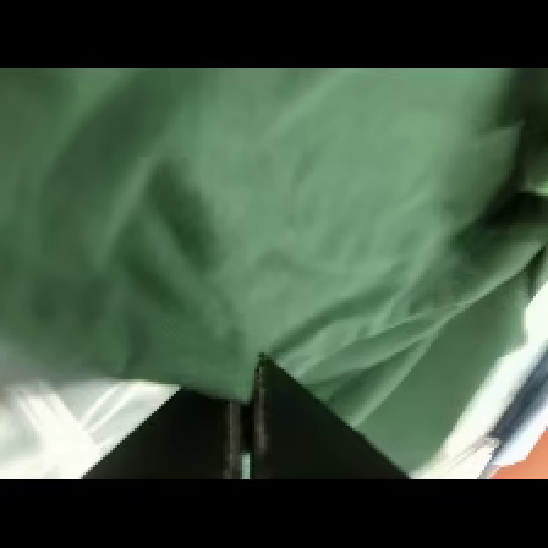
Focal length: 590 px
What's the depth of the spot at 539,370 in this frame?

64.3 cm

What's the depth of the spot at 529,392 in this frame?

65.1 cm

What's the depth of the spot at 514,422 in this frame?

66.0 cm

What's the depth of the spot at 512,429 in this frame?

66.0 cm

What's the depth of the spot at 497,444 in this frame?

67.0 cm

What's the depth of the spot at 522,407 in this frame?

65.6 cm

